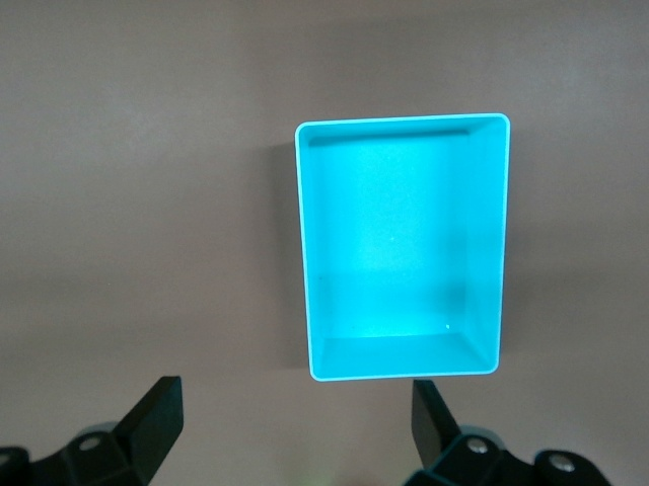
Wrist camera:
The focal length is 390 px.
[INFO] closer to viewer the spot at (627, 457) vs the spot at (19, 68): The spot at (19, 68)
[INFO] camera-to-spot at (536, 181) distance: 50.2cm
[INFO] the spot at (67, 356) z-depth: 56.3cm
